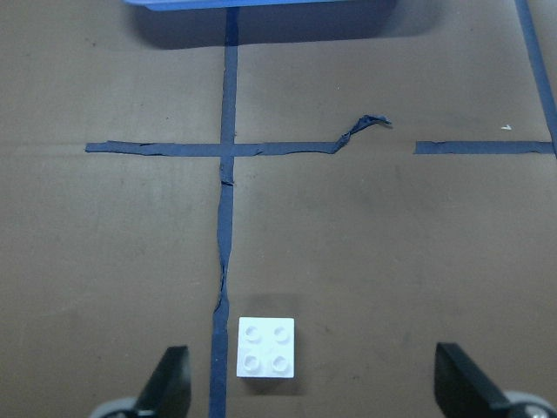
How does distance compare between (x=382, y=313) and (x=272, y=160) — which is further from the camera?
(x=272, y=160)

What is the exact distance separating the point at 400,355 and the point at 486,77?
218mm

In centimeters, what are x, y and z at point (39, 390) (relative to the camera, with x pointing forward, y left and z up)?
(23.7, 14.5, -10.9)

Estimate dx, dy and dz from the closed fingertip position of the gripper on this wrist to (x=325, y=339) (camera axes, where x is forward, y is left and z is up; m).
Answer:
(0.086, -0.014, -0.021)

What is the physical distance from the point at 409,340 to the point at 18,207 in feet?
0.895

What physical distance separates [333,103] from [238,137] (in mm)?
76

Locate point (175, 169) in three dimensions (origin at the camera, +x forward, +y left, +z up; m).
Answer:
(0.284, 0.077, 0.026)

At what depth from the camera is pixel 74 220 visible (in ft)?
0.892

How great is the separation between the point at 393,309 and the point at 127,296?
0.168 m

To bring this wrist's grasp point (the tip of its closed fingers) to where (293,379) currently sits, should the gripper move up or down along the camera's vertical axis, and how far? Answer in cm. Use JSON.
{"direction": "down", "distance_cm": 4.2}

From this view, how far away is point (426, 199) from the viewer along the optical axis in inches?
10.83

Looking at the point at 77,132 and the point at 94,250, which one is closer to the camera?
the point at 94,250

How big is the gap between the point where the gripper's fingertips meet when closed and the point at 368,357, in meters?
0.097

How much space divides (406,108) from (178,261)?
197 millimetres

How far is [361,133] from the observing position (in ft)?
0.960

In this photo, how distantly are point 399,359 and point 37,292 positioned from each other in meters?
0.230

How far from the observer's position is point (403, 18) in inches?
12.87

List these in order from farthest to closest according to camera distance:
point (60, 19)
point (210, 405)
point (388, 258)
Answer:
point (60, 19)
point (388, 258)
point (210, 405)

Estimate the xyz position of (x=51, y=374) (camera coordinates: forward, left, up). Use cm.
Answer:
(23.9, 13.9, -10.1)

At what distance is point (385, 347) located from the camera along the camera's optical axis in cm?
24.3

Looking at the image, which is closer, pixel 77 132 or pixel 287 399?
pixel 287 399

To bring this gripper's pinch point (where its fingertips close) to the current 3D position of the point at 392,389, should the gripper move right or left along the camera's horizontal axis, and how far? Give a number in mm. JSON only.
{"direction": "right", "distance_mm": 53}

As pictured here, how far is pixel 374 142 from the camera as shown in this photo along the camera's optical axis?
0.951 ft

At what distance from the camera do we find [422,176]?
28.1 cm

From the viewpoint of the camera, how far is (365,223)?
270 mm

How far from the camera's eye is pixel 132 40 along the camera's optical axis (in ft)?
1.055

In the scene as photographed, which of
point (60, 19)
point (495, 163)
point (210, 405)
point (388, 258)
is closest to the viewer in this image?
point (210, 405)
